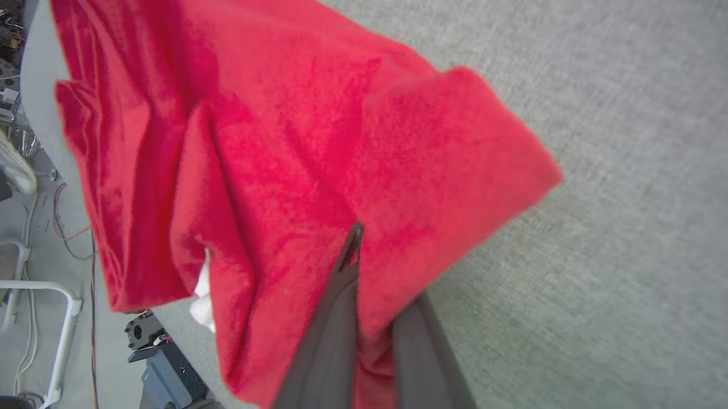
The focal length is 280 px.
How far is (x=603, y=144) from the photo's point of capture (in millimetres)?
84

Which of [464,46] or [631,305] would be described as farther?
[464,46]

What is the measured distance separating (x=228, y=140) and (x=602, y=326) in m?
0.165

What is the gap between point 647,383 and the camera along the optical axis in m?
0.078

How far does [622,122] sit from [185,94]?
0.616 ft

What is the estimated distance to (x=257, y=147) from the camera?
0.130 m

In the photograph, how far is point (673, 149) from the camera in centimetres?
7.8

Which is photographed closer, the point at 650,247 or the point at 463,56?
the point at 650,247

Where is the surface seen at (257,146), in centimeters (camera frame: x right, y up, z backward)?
(-4.9, 2.6, -13.0)

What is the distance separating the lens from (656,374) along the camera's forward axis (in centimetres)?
7.7

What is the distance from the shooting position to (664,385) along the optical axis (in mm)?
76

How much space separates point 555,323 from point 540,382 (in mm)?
20

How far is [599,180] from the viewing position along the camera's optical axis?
8.4cm

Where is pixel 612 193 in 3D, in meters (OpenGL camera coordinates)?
(0.077, 0.003, -0.083)

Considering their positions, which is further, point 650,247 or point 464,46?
point 464,46

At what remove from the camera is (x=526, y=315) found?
3.57 inches

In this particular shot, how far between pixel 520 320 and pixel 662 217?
5.2 cm

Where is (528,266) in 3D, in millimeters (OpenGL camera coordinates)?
(55, -21, -91)

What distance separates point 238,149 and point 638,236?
0.157 meters

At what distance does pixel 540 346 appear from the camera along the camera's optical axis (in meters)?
0.089

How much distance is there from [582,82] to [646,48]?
20 millimetres
